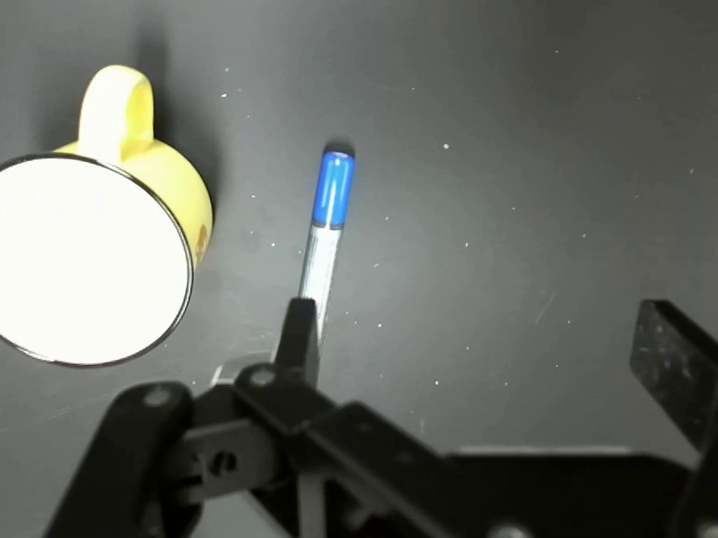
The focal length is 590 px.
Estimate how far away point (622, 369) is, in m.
0.39
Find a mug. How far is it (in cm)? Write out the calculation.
Pixel: (81, 227)
Opposite edges: (24, 156), (176, 324)
Size in pixels = √((176 - 24)² + (324 - 156)²) = 227 px
Actual size ≈ 9.0 cm
Depth = focal length · actual size / size in pixels = 590 · 9.0 / 227 = 23.4 cm
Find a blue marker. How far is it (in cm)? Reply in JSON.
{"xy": [339, 158], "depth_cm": 31.5}
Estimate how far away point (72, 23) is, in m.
0.29
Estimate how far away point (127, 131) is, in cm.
25.4
